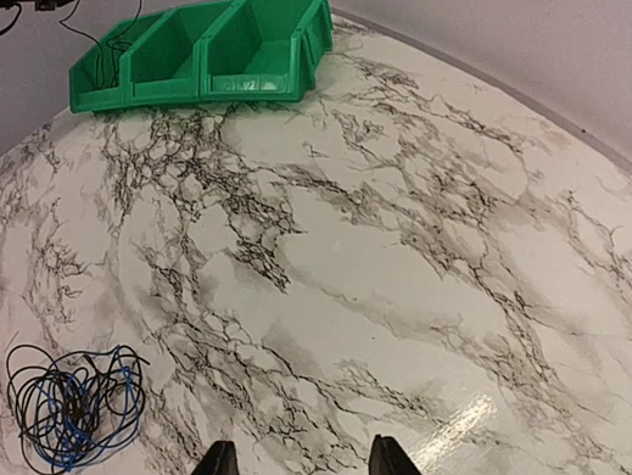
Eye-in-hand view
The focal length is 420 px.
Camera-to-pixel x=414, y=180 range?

It's about 364 mm away.

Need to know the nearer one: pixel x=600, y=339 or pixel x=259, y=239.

Pixel x=600, y=339 is in front.

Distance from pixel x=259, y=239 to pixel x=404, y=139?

Estimated: 171 mm.

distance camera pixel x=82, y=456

262 mm, roughly.

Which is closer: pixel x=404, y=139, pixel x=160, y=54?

It's pixel x=404, y=139.

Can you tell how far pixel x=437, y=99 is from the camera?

It's 426 mm away.

